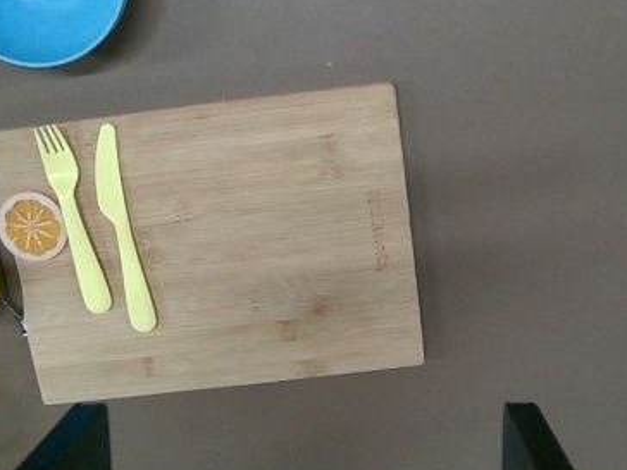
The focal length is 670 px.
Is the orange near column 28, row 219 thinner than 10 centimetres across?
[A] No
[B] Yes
[B] Yes
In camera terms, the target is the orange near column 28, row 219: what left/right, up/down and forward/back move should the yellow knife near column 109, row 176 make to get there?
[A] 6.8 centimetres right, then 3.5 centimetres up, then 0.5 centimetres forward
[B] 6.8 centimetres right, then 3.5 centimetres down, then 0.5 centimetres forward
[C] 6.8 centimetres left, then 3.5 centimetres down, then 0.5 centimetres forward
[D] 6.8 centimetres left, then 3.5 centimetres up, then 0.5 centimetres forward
[C] 6.8 centimetres left, then 3.5 centimetres down, then 0.5 centimetres forward
